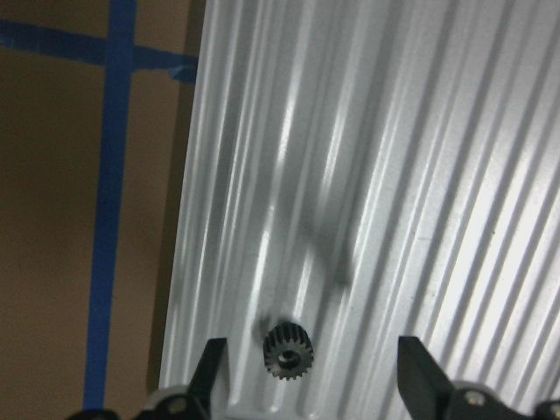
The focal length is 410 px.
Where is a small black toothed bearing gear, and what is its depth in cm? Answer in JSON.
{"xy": [286, 346], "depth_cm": 17.1}
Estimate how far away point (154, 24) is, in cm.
15.0
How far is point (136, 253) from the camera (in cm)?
17.5
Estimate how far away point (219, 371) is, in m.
0.131
